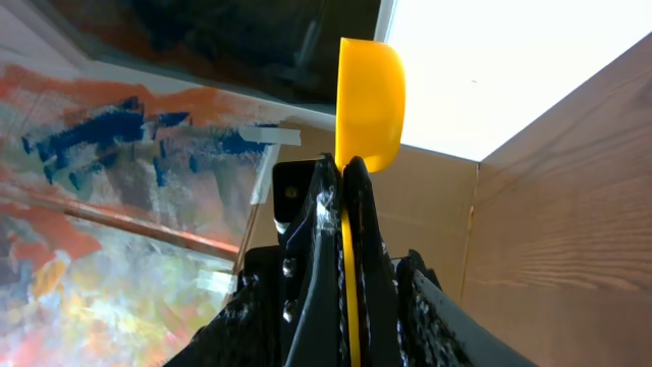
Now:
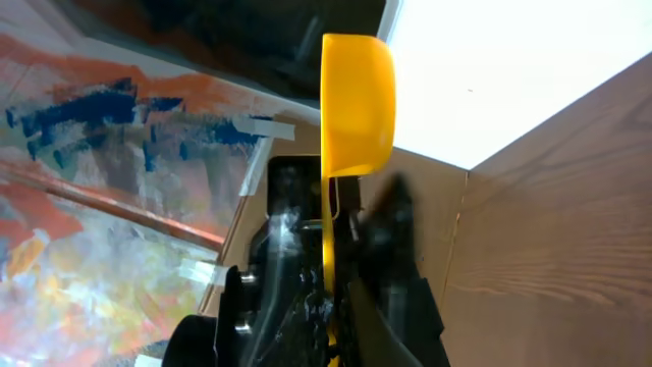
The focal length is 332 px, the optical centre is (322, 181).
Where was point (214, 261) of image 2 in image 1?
[230, 271]
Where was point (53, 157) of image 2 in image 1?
[69, 179]
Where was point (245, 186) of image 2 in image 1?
[255, 194]
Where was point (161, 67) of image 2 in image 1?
[166, 84]
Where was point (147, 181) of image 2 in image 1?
[160, 196]
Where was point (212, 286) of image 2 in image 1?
[230, 296]
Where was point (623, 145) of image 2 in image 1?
[636, 124]
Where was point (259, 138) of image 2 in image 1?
[266, 145]
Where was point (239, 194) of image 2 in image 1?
[251, 202]
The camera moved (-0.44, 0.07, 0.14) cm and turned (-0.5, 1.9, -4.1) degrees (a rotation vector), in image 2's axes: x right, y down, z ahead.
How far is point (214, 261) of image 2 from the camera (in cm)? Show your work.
Match in image 1: (230, 271)
Lens distortion: small
Corrected for the turn = (230, 271) rotated by (0.5, -1.9, 4.1) degrees = (212, 262)
Disparity in x = 212 − 214 = -2 px, too small to triangulate
Depth ≈ 87.1 cm
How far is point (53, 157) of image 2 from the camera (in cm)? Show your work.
Match in image 1: (69, 179)
Lens distortion: small
Corrected for the turn = (69, 179) rotated by (0.5, -1.9, 4.1) degrees = (52, 157)
Disparity in x = 52 − 53 = -1 px, too small to triangulate
Depth ≈ 93.4 cm
